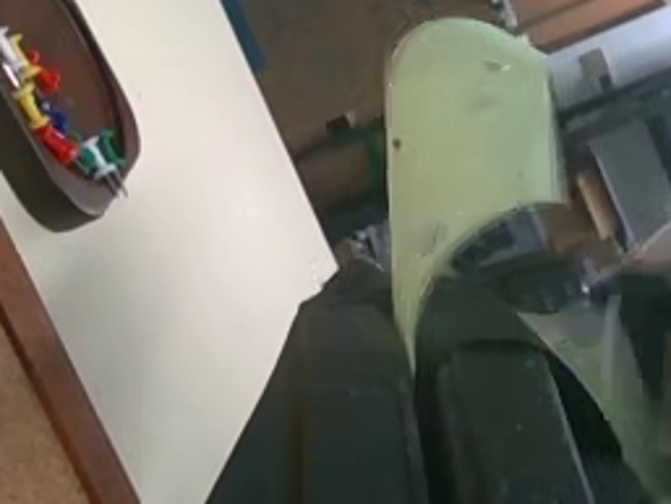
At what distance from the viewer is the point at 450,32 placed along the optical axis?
0.112m

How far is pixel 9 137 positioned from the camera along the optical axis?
11.30 inches

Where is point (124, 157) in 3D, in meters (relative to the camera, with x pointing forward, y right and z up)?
(0.345, -0.071, 0.032)

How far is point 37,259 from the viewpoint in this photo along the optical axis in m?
0.300

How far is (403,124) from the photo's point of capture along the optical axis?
104 mm

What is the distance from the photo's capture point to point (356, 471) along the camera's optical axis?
0.064 m

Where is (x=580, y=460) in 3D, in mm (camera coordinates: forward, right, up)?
(66, 15, -13)

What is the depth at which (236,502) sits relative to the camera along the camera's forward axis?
0.216ft

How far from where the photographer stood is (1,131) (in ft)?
0.939

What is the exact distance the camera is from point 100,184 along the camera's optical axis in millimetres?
322

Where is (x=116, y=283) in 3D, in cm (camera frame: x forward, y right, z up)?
(35.0, -7.5, -1.1)

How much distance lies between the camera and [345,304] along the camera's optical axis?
0.277ft
